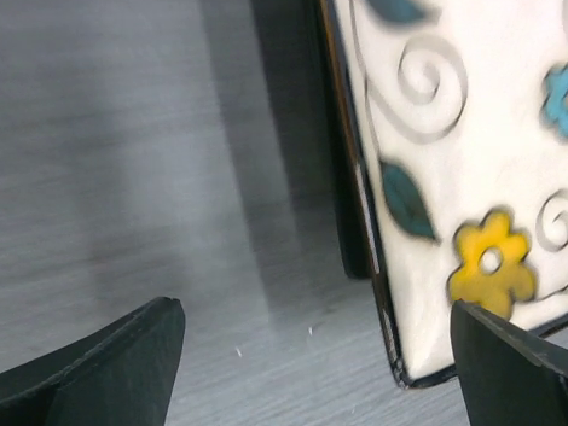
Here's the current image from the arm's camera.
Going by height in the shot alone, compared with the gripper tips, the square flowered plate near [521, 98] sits higher.
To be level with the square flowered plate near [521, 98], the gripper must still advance 3.8 inches.
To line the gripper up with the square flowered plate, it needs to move 3.4 inches to the right.
